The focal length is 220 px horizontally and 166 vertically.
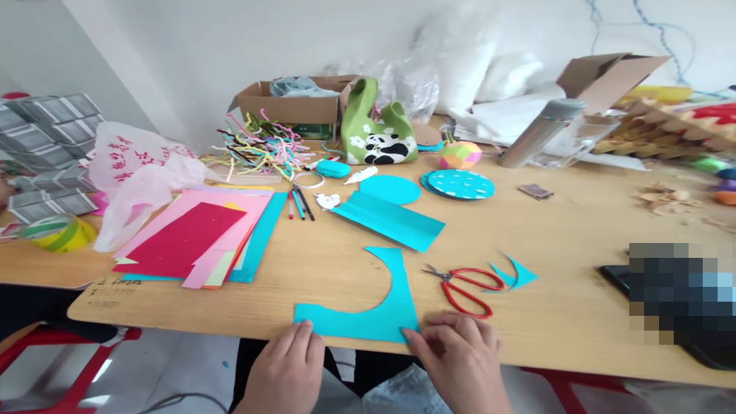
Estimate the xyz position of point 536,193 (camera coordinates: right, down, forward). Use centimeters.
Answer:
(37.7, -3.8, 63.2)

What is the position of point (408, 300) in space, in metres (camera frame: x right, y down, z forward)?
(0.059, 0.191, 0.351)

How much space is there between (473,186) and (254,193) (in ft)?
1.745

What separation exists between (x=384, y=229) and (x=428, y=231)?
0.259 feet

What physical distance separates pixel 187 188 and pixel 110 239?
8.87 inches

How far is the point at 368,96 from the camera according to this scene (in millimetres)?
641

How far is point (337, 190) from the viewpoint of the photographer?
55.7 centimetres

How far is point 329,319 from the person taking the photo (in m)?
0.302

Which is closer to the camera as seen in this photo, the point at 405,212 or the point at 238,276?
the point at 238,276

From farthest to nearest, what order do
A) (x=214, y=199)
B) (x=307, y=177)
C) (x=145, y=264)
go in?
(x=307, y=177), (x=214, y=199), (x=145, y=264)

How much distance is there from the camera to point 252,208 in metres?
0.464

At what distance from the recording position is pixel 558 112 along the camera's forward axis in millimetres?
625

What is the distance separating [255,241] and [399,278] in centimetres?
27.9

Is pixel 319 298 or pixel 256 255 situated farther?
pixel 256 255

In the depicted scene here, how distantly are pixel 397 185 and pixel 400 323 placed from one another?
405mm

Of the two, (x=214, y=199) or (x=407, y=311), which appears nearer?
(x=407, y=311)

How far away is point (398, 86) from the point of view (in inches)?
33.48

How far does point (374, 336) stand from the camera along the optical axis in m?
0.297

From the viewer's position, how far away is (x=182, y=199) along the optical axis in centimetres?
45.9

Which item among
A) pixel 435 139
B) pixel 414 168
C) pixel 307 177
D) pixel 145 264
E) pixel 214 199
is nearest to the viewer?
pixel 145 264

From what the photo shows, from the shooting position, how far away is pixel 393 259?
1.349ft

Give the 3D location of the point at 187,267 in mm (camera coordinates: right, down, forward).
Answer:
(-322, 145, 327)

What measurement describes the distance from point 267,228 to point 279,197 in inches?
4.95
